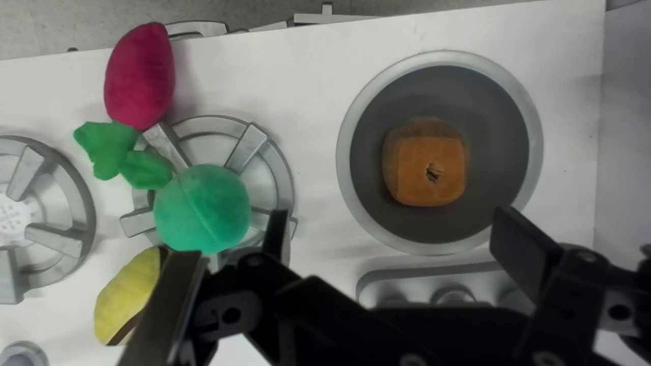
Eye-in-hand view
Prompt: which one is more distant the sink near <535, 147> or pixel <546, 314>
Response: That's the sink near <535, 147>.

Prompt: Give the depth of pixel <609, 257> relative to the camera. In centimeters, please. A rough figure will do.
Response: I'd estimate 30 centimeters.

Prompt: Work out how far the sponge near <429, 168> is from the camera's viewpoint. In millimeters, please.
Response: It's 305 millimeters away.

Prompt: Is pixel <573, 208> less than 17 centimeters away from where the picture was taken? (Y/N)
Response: N

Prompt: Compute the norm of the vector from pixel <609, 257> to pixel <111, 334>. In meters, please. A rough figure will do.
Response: 0.40 meters

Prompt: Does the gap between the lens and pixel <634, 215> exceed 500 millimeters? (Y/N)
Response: N

